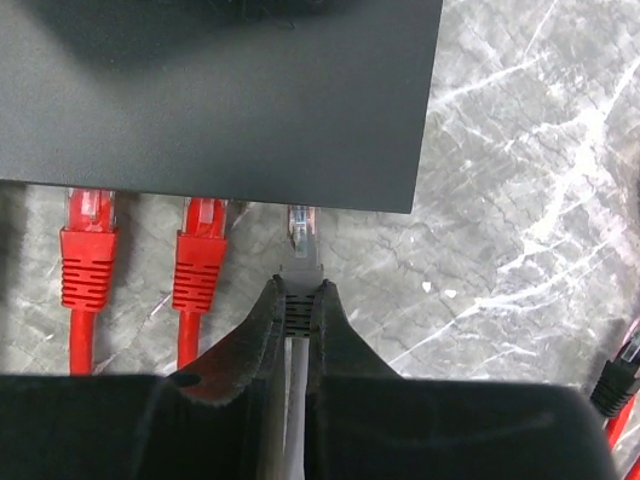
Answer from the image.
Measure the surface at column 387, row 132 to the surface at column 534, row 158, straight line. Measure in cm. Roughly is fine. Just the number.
8
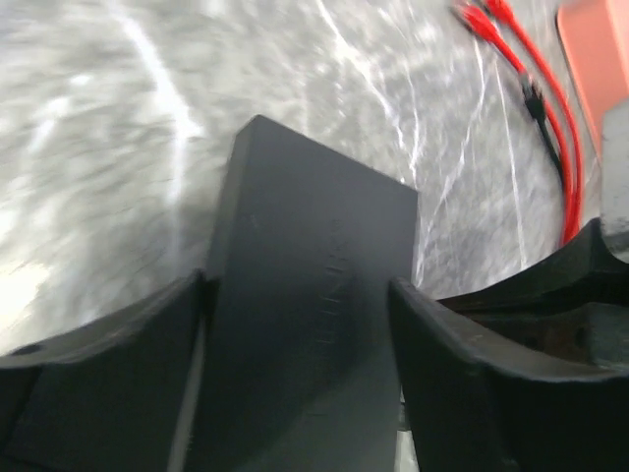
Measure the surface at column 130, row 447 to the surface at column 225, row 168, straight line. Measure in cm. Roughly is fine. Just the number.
13
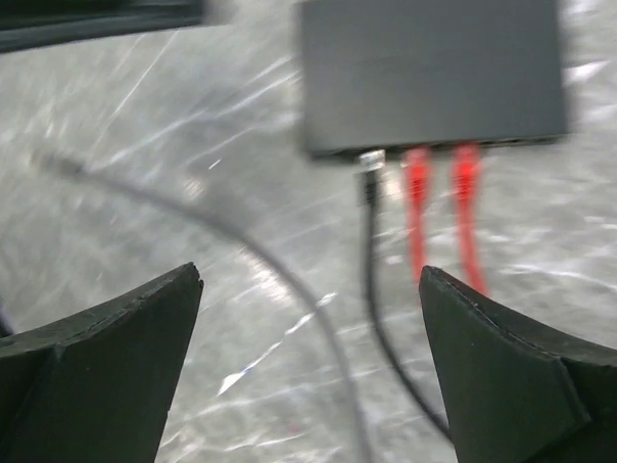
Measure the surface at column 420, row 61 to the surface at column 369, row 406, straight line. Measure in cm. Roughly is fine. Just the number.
22
